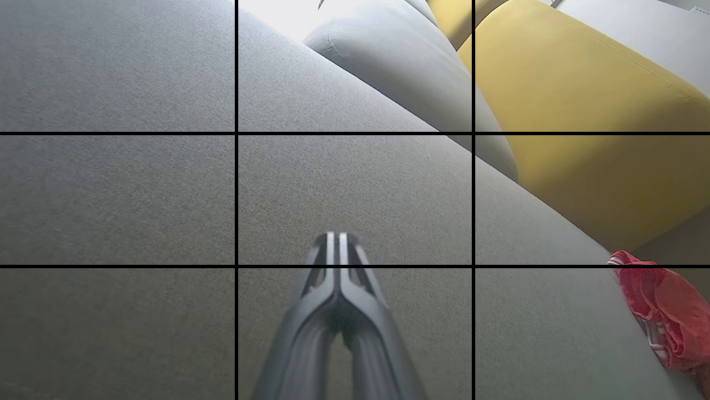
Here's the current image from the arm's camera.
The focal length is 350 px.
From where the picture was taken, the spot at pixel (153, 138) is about 8.1 inches away.
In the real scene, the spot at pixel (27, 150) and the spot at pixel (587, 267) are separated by 22.9 inches, point to point.
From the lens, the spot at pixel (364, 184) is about 11.7 inches away.
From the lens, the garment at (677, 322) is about 17.3 inches away.
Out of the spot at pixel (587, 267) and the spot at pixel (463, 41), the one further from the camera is the spot at pixel (463, 41).
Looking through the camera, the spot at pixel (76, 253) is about 5.9 inches away.
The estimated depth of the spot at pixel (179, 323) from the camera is 6.4 inches.
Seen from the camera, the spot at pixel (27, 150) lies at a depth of 6.3 inches.
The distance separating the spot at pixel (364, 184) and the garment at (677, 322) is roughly 17.8 inches.
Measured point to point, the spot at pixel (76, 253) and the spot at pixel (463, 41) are 71.2 inches apart.
